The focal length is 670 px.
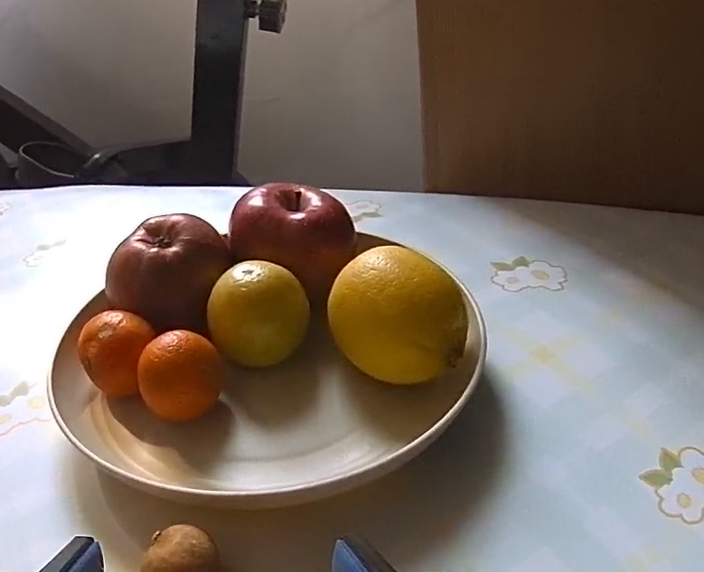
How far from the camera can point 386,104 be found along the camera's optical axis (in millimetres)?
1113

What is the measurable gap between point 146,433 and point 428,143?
1.062ft

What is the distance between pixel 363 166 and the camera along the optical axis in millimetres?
1176

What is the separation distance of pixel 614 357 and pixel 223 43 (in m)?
0.647

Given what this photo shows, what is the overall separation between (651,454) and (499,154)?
0.951 feet

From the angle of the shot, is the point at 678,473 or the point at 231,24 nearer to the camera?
the point at 678,473

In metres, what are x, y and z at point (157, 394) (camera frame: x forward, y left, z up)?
(0.266, 0.079, -0.044)

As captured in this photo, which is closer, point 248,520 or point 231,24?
point 248,520

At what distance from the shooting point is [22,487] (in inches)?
10.10

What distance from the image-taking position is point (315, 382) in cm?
30.3

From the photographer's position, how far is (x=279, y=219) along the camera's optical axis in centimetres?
32.4

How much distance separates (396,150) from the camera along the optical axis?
45.45 inches

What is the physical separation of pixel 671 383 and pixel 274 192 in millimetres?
217

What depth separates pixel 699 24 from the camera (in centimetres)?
41.7

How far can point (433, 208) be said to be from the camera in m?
0.465

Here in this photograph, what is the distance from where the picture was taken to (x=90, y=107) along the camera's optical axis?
1160 mm

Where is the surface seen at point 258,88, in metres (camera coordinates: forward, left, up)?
(1.118, 0.149, 0.341)

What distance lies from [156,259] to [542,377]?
0.186 metres

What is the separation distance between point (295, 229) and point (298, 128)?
86.3cm

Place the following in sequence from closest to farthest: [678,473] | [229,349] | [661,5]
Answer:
[678,473]
[229,349]
[661,5]

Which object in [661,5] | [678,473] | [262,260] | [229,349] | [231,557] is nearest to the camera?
[231,557]

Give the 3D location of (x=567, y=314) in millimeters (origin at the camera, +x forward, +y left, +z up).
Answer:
(350, -115, -12)

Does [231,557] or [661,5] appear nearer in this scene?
[231,557]
